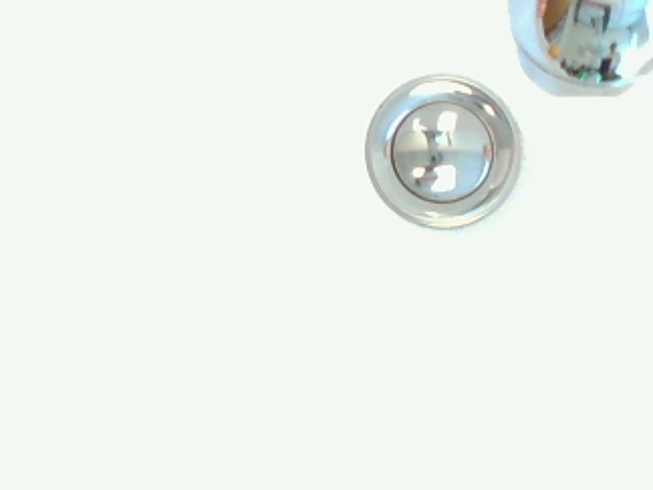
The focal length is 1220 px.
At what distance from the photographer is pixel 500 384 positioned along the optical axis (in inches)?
17.71

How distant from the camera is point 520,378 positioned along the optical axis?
1.477 ft

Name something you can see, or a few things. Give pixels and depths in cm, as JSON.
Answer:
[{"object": "round chrome drain", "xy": [444, 152], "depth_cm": 44.9}]

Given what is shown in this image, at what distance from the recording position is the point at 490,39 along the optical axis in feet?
1.501

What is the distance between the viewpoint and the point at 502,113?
450mm
